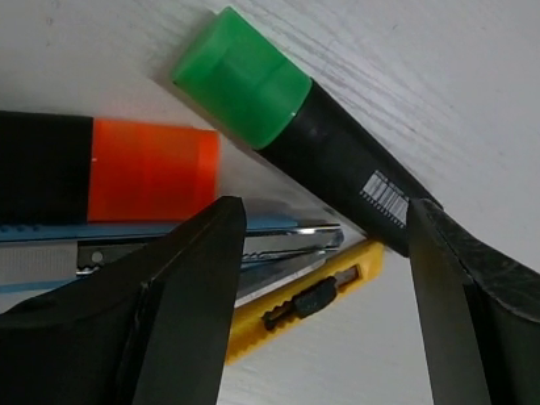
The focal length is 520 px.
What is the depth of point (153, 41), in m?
0.14
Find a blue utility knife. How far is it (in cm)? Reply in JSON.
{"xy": [38, 261], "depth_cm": 12.7}
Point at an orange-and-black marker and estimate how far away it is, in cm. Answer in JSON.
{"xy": [78, 174], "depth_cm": 12.4}
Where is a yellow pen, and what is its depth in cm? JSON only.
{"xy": [304, 300], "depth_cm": 16.7}
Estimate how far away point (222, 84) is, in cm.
13.7
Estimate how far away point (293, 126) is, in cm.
14.6
